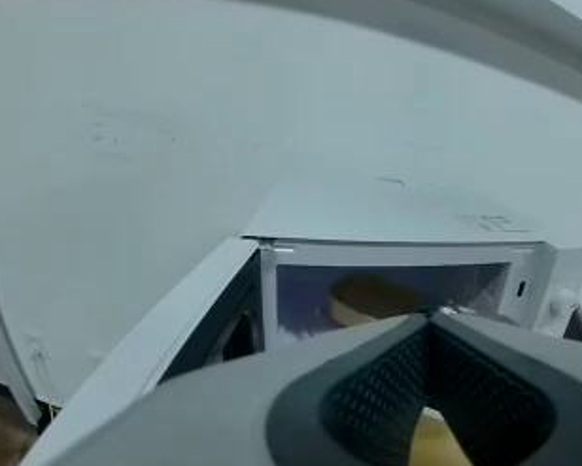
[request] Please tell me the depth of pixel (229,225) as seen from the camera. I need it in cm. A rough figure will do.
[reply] 70 cm, roughly.
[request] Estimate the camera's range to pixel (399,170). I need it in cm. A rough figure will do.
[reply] About 63 cm from the camera.
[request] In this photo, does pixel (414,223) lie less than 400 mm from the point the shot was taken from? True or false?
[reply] True.
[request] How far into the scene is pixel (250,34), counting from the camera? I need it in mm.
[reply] Roughly 559 mm from the viewpoint.
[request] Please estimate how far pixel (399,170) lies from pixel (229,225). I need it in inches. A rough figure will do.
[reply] Roughly 16 in in a straight line.
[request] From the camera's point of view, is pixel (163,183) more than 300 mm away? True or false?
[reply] True.
